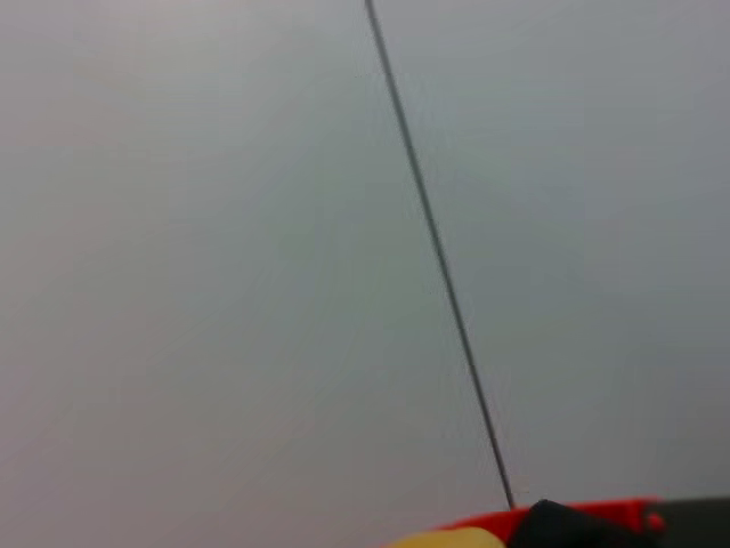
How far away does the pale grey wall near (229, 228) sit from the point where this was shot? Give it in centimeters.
51.3
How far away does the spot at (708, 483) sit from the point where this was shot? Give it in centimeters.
57.1
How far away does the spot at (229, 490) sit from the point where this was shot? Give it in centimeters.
45.6
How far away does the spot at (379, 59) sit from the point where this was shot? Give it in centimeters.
60.6
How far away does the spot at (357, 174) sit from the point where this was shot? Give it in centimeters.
56.7
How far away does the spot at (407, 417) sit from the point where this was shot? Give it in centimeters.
52.8
